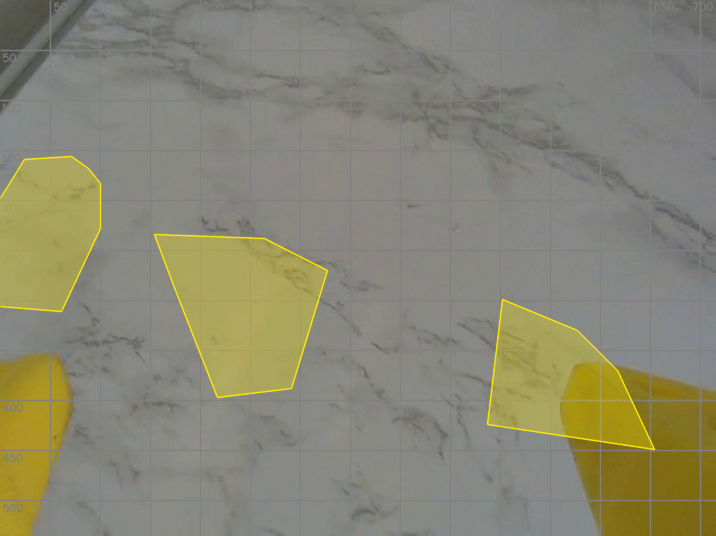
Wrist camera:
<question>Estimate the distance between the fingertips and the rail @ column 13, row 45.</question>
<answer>0.349 m.</answer>
